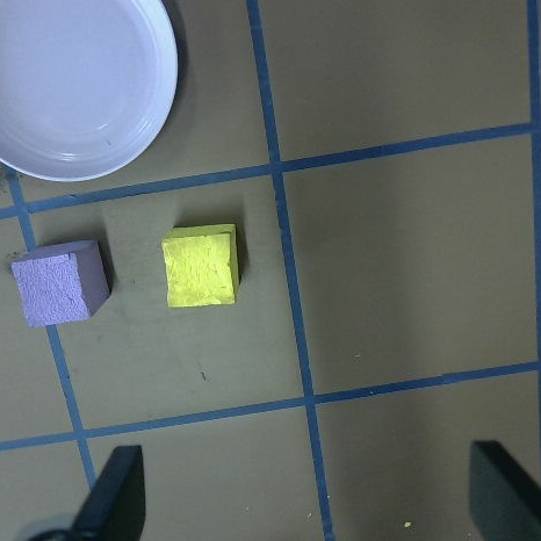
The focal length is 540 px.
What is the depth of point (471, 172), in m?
0.50
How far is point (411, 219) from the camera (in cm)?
50.9
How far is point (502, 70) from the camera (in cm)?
47.8
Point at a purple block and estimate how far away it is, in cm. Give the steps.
Pixel: (63, 286)
Opposite edges: (19, 294), (104, 273)
Size in pixels = sqrt((104 - 19)**2 + (294 - 273)**2) = 88 px
True size ~ 7.5 cm
Distance from the camera = focal length * true size / size in pixels = 540 * 7.5 / 88 = 46.0 cm
